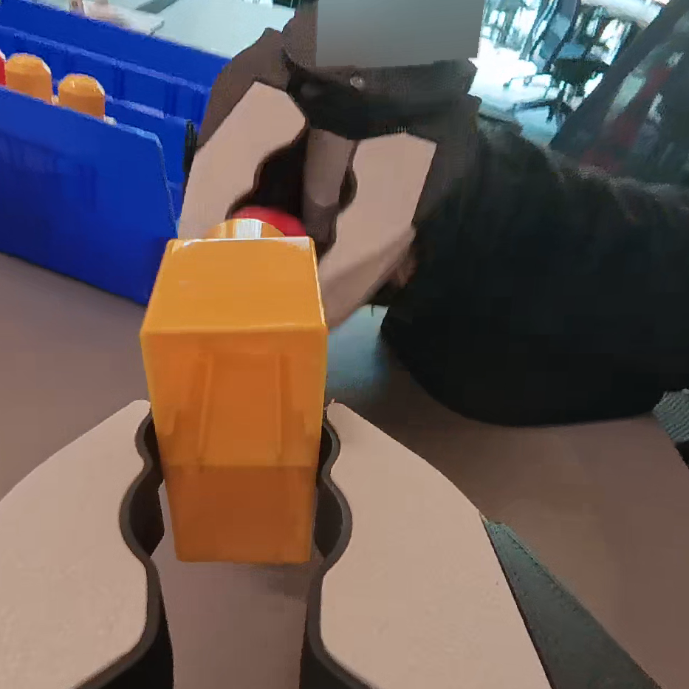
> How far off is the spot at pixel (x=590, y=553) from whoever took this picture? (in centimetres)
29.8cm
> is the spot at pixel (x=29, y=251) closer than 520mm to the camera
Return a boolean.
true
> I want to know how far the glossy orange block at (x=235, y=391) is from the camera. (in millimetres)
104mm
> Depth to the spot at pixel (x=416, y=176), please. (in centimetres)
23.0cm
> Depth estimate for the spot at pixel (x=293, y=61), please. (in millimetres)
245mm
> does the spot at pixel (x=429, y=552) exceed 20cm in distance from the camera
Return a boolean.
false
